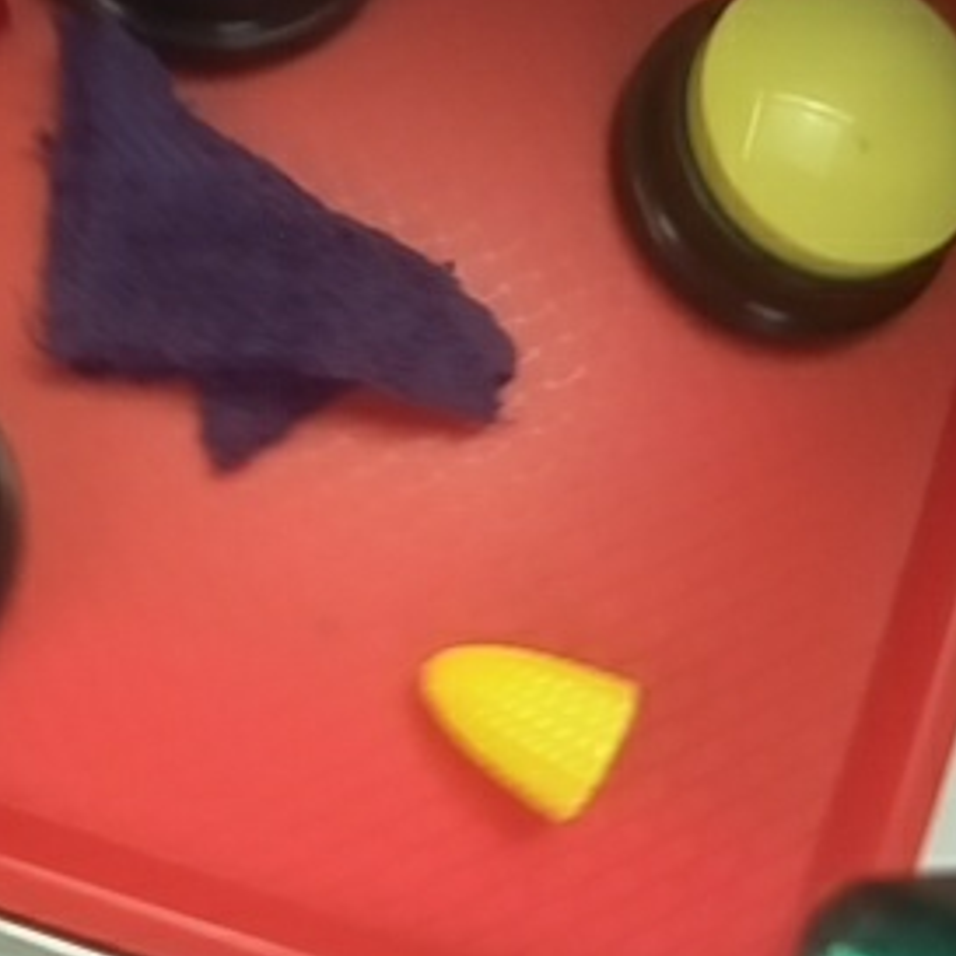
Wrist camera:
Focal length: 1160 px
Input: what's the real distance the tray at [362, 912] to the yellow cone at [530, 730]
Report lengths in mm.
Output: 57 mm
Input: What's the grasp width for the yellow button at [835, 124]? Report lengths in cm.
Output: 6.9 cm
